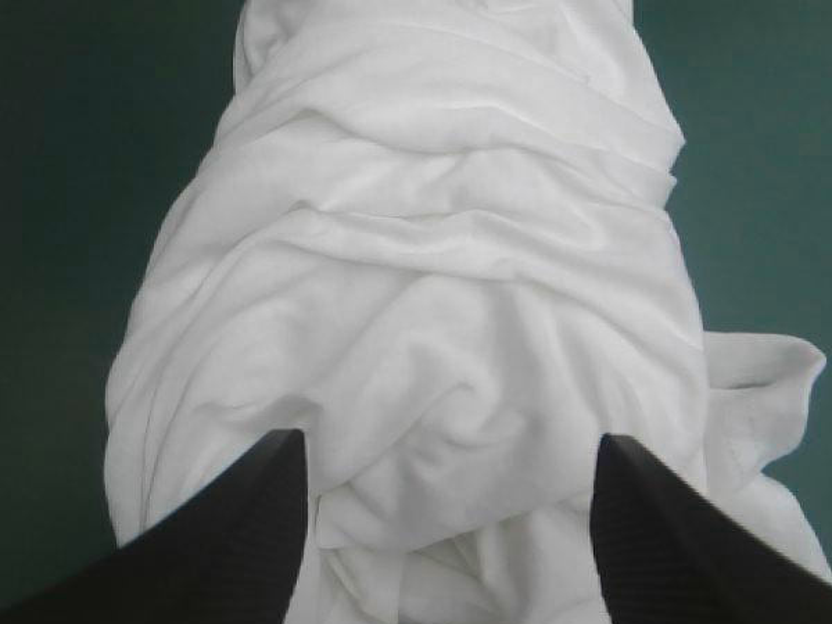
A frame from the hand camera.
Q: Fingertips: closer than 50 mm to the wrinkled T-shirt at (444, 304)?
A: No.
